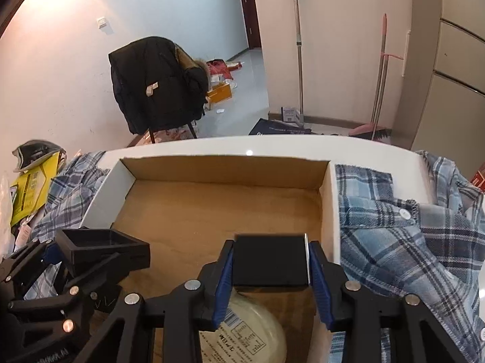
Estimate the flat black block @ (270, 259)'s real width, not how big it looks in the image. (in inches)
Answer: 1.5
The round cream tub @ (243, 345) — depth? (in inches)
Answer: 3.4
